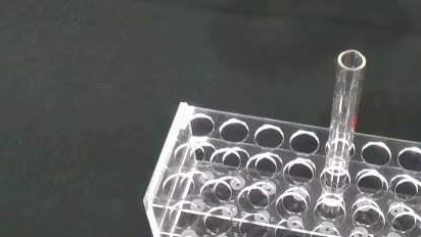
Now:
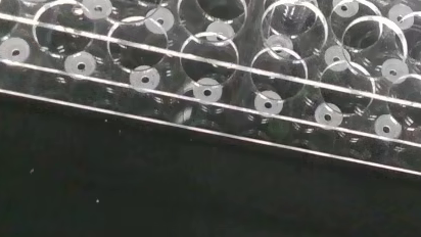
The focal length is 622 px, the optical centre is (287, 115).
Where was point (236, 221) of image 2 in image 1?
out of view
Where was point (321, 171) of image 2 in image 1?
out of view
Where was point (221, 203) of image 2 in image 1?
out of view
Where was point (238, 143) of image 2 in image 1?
out of view
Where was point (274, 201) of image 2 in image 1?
out of view
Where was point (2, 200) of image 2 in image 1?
out of view
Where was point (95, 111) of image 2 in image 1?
out of view
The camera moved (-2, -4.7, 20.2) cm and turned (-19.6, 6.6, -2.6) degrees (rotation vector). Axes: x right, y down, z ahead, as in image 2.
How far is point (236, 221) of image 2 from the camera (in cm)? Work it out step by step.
Same point in image 1: out of view, so can't triangulate
Depth by eye ≈ 23.1 cm
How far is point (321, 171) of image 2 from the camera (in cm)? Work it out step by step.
Same point in image 1: out of view, so can't triangulate
Depth by eye ≈ 24.2 cm
